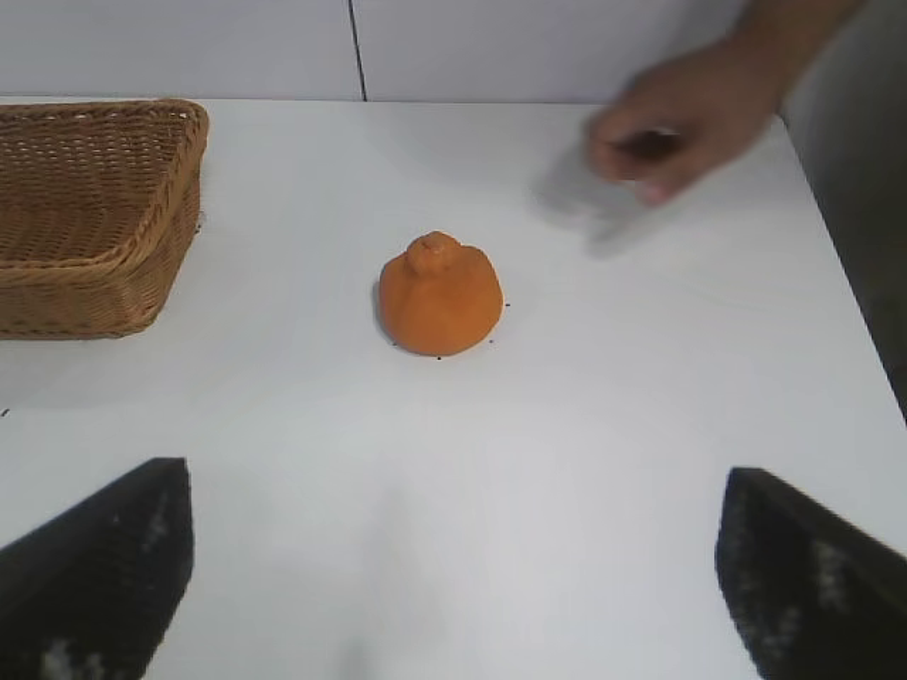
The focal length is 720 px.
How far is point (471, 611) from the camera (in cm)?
35.1
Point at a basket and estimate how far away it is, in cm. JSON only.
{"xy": [85, 284], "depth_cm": 43.3}
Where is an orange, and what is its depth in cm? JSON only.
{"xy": [441, 296], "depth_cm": 44.6}
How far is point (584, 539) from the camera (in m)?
0.38
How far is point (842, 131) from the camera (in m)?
0.67
